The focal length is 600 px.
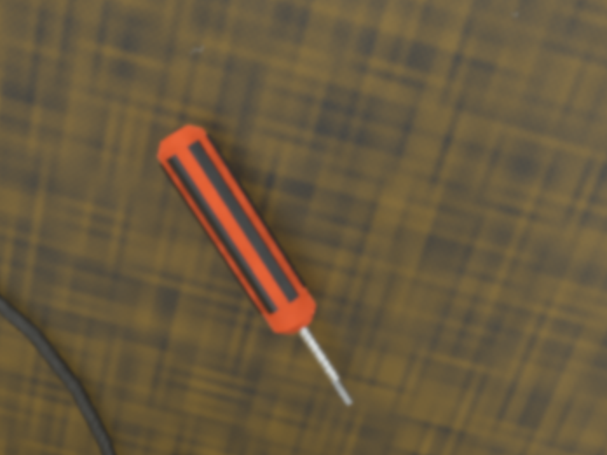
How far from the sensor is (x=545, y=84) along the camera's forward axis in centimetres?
17.7

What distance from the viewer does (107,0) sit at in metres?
0.176

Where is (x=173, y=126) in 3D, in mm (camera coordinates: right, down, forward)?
(-40, -31, 184)

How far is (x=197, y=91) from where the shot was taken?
18.1 cm

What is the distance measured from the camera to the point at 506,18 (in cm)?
17.3

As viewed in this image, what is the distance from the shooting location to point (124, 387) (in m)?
0.207

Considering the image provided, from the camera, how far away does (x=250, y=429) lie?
0.209 m

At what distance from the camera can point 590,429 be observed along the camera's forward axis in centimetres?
20.4

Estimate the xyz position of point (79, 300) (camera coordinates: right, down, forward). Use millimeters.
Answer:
(-75, 25, 199)

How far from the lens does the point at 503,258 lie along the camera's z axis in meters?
0.191
